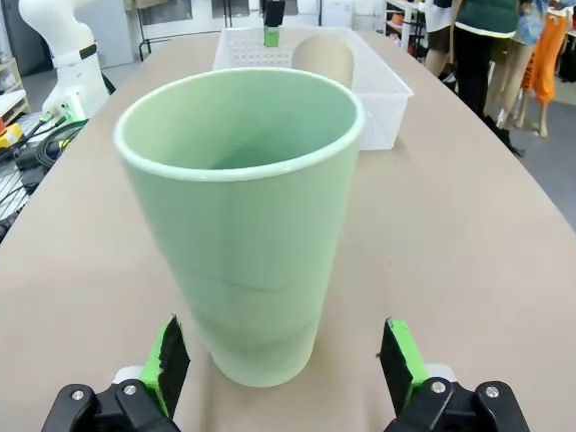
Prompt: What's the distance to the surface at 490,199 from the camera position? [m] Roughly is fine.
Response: 0.34 m

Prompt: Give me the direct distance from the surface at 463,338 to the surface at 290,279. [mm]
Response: 165 mm

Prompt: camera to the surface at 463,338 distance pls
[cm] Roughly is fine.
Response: 22 cm

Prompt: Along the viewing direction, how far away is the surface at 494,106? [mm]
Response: 2003 mm

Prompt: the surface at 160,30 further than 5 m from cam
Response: no

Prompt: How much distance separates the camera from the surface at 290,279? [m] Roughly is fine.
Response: 0.13 m

